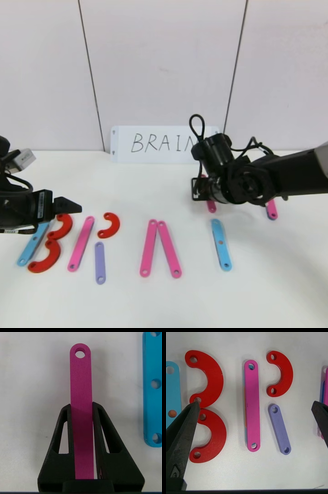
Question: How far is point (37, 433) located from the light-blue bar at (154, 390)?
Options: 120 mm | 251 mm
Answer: 120 mm

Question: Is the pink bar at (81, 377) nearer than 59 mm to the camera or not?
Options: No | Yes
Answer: No

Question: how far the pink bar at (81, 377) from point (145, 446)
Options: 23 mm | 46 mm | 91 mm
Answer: 91 mm

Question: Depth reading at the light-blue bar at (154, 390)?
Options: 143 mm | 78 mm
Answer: 143 mm

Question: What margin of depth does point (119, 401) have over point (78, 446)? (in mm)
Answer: 26 mm

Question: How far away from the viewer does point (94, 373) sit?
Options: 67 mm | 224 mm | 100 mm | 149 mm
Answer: 149 mm

